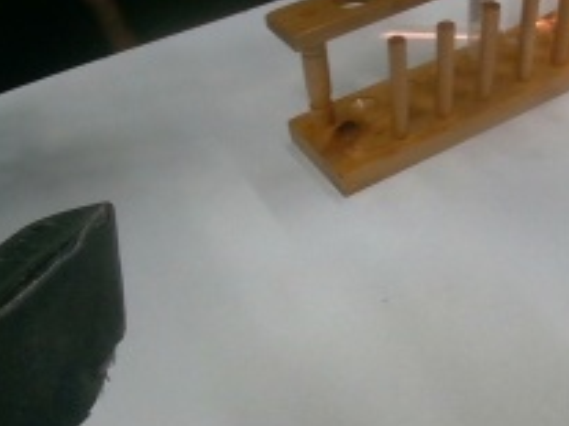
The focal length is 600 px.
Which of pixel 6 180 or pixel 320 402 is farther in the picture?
pixel 6 180

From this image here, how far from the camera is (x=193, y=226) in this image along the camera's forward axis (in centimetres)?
33.0

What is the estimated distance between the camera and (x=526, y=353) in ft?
0.775

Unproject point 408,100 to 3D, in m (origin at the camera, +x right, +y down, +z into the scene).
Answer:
(0.067, -0.061, 0.318)

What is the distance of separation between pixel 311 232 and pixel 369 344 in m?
0.076

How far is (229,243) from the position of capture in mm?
315

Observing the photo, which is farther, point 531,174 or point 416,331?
point 531,174

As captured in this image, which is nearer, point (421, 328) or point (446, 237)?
point (421, 328)

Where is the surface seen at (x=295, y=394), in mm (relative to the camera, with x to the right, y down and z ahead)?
(5, 73, 245)

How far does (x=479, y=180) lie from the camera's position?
315 mm

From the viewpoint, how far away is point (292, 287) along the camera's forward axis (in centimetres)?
28.6

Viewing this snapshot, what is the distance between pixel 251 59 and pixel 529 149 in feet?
0.735

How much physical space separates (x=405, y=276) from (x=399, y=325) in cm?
2.8

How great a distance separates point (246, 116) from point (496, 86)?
0.161m

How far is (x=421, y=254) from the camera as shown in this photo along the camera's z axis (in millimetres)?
285

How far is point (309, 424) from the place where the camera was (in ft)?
0.767

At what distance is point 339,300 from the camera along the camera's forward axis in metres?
0.275

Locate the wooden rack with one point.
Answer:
[463, 59]
